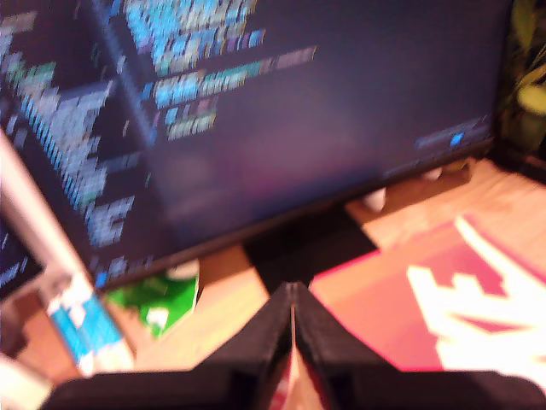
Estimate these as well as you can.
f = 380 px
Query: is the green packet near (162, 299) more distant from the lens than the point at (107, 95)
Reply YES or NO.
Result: YES
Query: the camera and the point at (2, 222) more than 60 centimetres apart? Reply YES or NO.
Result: NO
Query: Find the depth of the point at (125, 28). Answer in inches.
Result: Approx. 12.2 inches
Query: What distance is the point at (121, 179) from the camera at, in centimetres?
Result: Approx. 36.9 centimetres
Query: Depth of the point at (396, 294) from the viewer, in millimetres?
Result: Approx. 385 millimetres
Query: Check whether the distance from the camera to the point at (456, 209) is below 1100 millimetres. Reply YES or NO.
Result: YES
